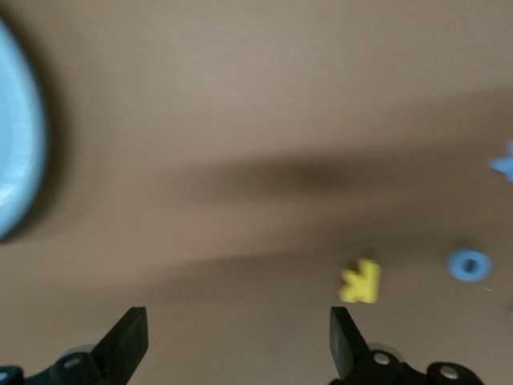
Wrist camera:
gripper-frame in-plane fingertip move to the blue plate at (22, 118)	Left: 5.6 inches / up: 4.3 inches.
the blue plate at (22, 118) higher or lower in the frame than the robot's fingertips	Higher.
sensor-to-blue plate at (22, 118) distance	7.8 inches.
